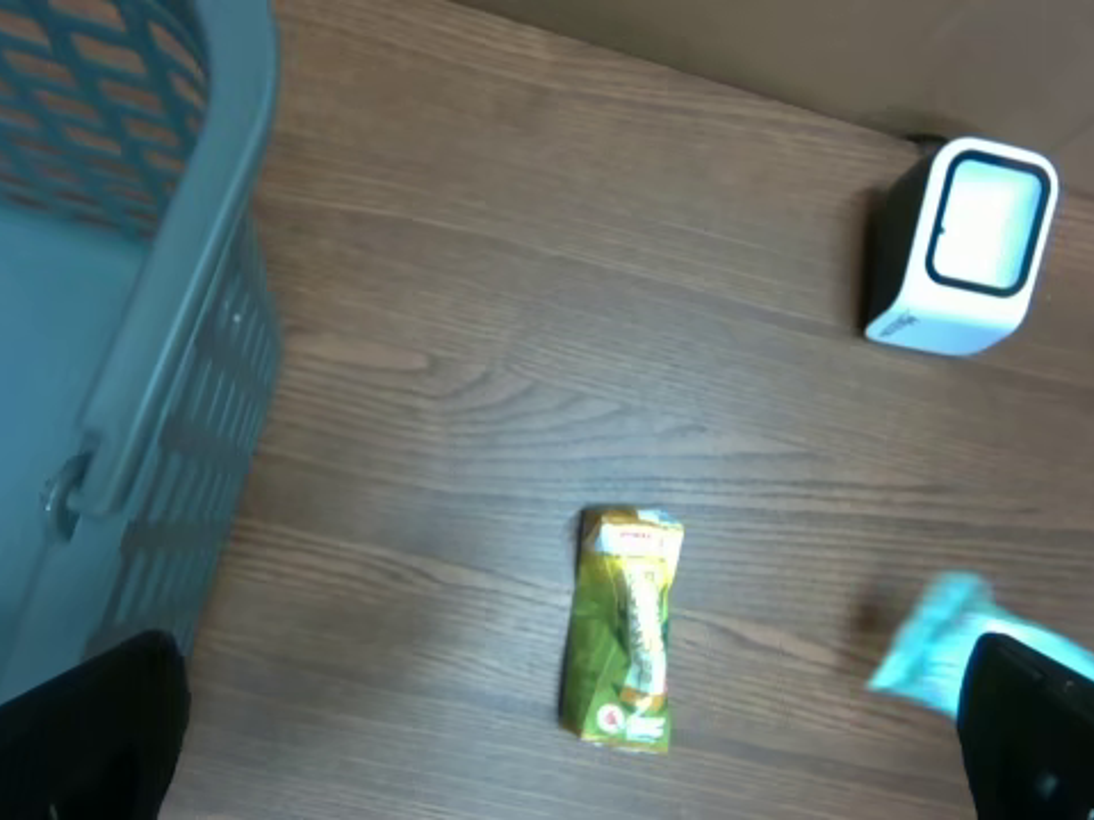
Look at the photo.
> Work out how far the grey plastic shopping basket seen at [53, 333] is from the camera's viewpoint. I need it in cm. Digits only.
42.3
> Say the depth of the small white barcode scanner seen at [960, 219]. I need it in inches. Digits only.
18.3
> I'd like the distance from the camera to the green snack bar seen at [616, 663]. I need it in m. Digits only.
0.421
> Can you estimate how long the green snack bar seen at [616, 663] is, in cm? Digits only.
13.1
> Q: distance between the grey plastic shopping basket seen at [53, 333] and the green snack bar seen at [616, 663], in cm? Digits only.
37.5
